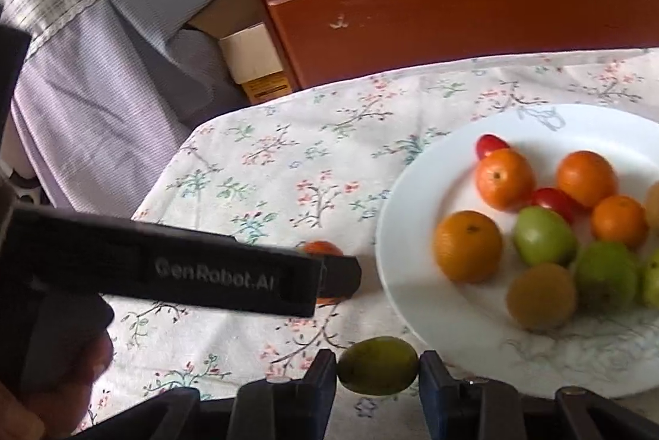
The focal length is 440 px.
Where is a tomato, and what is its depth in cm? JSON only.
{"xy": [551, 198], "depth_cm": 21.0}
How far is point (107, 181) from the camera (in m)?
0.56
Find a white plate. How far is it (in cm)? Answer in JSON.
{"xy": [633, 351], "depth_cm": 15.4}
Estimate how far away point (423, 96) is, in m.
0.34
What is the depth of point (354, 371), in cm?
13.5
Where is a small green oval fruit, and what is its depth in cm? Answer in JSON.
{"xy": [379, 365], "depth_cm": 13.4}
